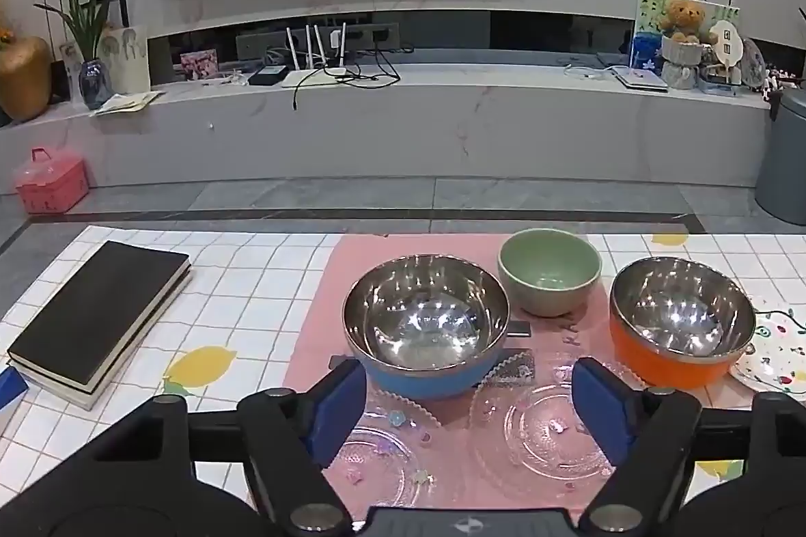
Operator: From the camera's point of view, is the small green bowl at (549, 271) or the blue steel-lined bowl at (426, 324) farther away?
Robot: The small green bowl is deeper.
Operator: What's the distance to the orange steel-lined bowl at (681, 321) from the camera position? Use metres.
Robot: That's 0.413 m.
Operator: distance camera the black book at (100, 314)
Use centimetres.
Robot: About 42.0 cm.
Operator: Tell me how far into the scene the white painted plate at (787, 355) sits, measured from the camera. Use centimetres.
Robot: The camera is 41.7 cm from the white painted plate at (787, 355).
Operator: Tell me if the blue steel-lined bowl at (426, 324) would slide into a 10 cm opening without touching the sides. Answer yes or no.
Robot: No
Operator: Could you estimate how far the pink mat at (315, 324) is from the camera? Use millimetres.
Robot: Around 463 mm.
